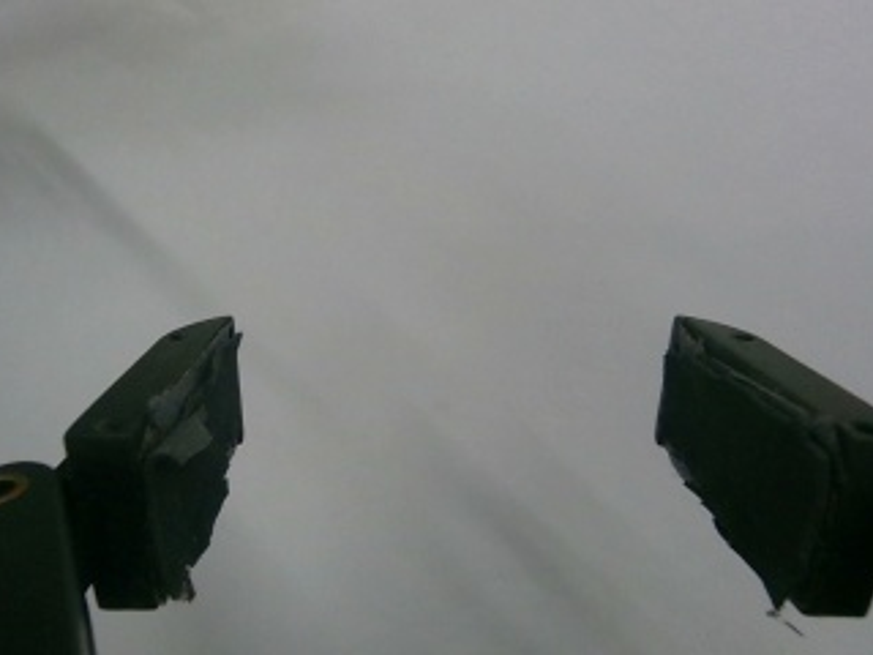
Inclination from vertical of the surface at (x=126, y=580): 46 degrees
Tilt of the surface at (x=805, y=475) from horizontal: 82 degrees
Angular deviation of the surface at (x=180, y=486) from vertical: 2 degrees
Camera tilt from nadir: 30 degrees
